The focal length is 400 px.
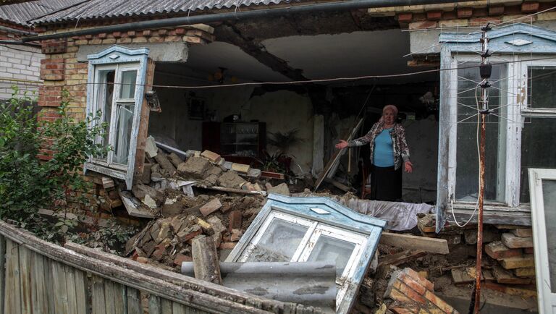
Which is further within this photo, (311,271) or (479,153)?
(479,153)

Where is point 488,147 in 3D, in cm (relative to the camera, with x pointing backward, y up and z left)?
(-418, 9, -217)

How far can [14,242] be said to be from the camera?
3.22m

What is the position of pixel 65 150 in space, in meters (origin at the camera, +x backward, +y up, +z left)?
(-4.61, 0.08, 2.42)

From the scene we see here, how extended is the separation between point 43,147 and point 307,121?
563 cm

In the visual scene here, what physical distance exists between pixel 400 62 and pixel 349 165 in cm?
222

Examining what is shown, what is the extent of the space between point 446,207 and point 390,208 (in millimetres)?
850

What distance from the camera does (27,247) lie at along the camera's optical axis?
3055 millimetres

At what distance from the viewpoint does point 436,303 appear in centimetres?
375

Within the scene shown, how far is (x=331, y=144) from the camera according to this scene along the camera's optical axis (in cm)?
963

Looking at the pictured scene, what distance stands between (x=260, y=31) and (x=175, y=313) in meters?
4.00

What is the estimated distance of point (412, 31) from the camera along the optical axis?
4281mm

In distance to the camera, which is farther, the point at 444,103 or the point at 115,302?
the point at 444,103

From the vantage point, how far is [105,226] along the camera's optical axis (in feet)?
18.8

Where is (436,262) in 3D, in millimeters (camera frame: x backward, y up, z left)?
(-4348, -1131, -1699)

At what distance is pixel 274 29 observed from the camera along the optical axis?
5.20 meters

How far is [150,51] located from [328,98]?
191 inches

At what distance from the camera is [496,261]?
414cm

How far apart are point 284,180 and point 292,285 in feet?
17.8

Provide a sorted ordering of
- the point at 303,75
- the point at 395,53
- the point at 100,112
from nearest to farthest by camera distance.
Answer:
the point at 100,112 → the point at 395,53 → the point at 303,75

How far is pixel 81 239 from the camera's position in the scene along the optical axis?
5160mm

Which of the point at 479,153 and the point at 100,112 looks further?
the point at 100,112

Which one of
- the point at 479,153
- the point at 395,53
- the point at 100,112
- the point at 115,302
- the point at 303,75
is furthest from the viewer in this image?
the point at 303,75
